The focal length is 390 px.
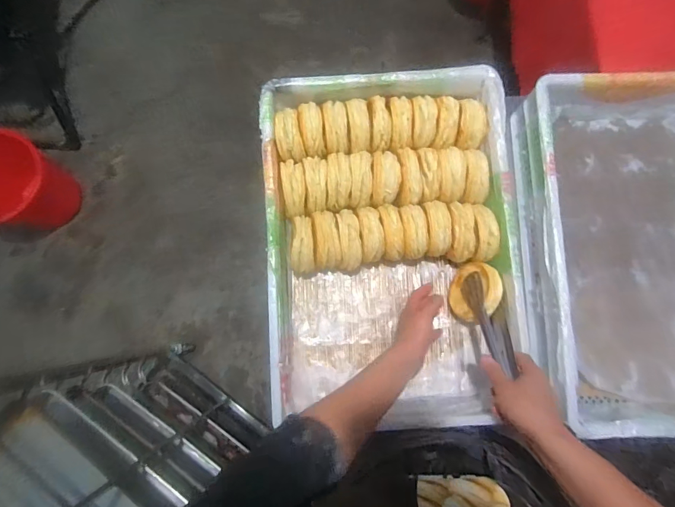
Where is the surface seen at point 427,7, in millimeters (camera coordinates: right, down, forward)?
(412, -1126, 1791)

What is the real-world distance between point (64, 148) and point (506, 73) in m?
1.924

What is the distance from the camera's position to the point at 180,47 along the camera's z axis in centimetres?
173.9

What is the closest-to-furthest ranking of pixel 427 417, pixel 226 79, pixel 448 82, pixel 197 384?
pixel 427 417
pixel 448 82
pixel 197 384
pixel 226 79

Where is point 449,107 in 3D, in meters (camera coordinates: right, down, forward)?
(0.202, -0.262, 0.701)

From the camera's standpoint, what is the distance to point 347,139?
0.707m

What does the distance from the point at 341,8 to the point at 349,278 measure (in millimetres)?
1614

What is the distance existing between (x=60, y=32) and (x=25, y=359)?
1428mm

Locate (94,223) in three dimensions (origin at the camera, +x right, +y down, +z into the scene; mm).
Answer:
(-1052, -129, 1689)

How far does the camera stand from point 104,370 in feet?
3.723

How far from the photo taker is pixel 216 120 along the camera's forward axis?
5.869 ft

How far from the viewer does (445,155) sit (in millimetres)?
690

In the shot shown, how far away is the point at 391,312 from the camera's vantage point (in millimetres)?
741

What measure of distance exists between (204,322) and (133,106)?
1.018 metres

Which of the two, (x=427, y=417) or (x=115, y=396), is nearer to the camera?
(x=427, y=417)

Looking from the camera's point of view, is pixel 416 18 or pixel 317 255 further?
pixel 416 18

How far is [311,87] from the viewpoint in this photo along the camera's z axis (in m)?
0.686

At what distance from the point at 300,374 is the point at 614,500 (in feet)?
1.560

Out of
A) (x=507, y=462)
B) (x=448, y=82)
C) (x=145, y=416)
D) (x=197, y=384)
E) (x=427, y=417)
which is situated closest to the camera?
(x=507, y=462)

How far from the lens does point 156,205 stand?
1763mm

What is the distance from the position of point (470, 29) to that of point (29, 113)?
195.3 cm

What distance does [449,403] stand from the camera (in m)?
0.654

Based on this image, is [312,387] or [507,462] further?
[312,387]
